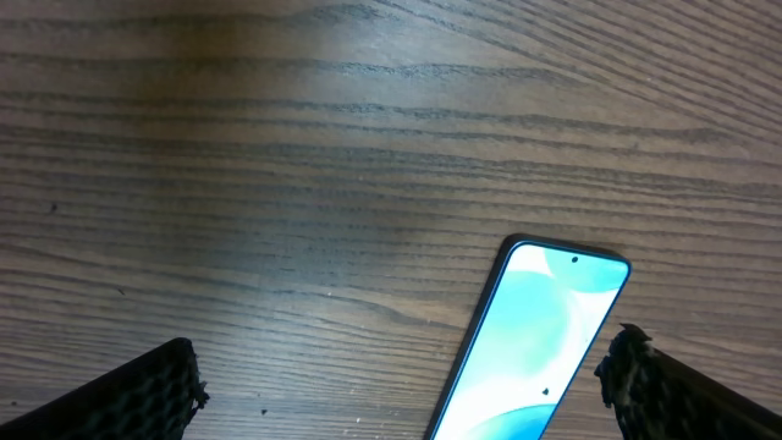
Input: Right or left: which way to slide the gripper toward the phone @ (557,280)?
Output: Right
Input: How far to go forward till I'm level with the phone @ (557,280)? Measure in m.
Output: 0.099 metres
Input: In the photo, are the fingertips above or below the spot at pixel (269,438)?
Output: Above
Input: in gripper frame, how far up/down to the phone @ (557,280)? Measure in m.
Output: 0.045 metres down
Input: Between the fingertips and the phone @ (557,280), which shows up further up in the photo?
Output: The phone @ (557,280)
